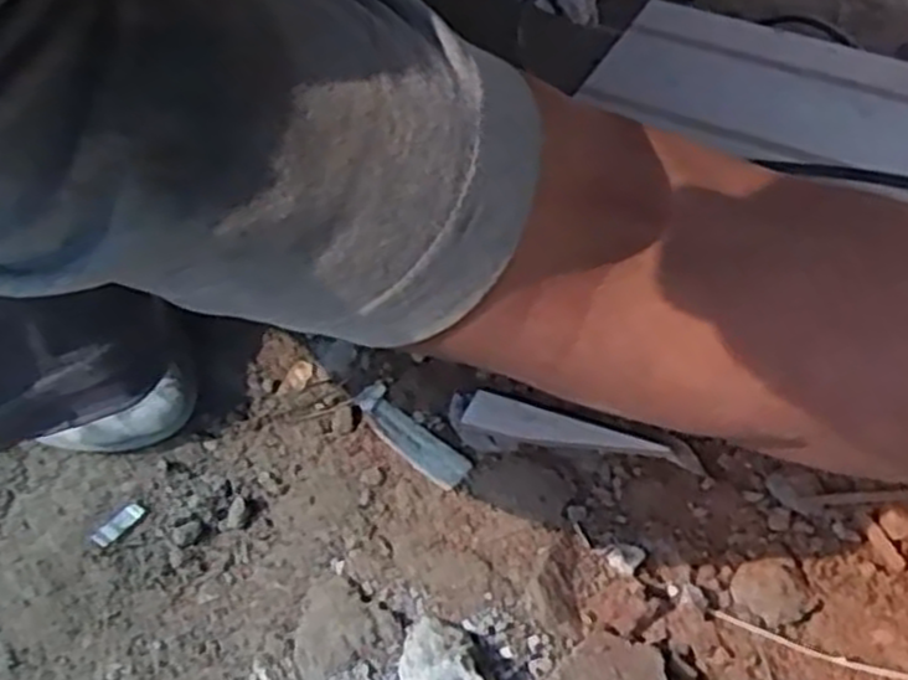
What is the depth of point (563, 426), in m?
0.519
